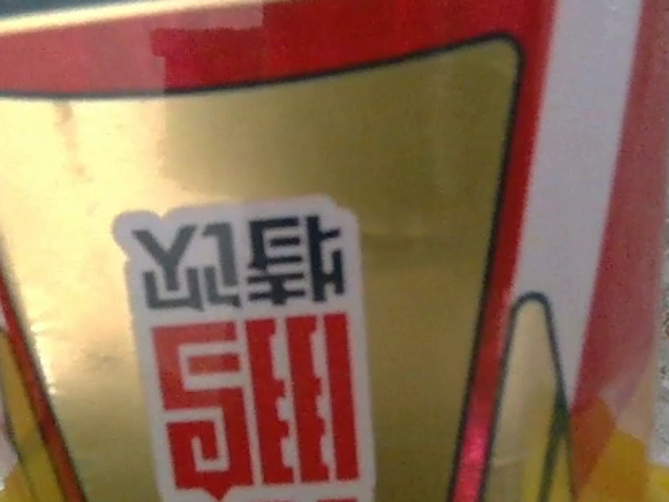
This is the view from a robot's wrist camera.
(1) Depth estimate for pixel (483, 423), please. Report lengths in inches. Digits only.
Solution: 1.7
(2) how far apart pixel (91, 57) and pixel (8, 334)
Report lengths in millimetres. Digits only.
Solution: 20
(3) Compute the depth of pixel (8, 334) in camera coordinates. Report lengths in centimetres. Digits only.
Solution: 4.4
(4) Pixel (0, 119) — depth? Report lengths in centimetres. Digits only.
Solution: 4.0
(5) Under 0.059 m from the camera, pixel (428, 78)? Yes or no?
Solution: yes
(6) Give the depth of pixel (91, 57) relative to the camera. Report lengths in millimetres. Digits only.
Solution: 38
